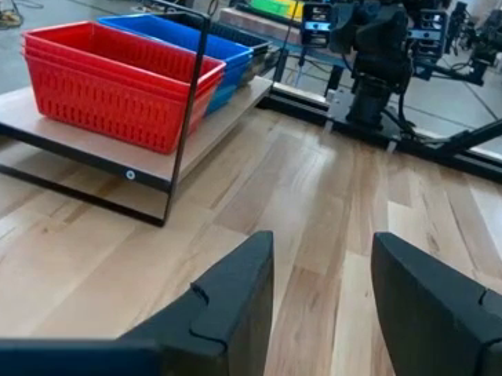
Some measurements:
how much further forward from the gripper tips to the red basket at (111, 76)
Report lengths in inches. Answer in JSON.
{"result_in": 11.1}

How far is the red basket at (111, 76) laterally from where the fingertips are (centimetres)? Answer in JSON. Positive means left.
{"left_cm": 16.1}

